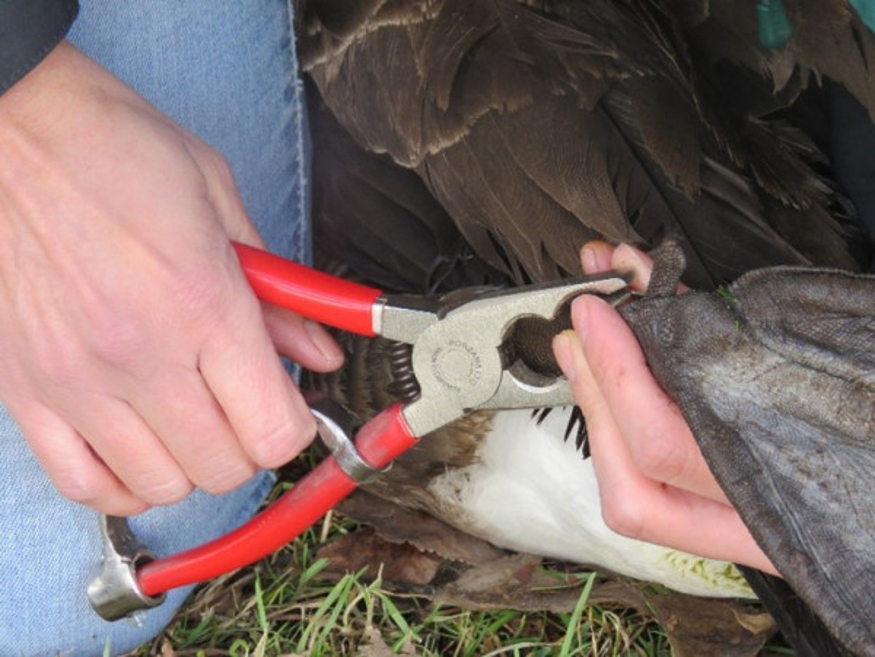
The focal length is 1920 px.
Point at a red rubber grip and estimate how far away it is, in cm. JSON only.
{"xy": [280, 513], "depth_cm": 55.8}
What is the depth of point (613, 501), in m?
0.475
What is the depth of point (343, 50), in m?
0.531
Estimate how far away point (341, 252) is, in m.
0.612
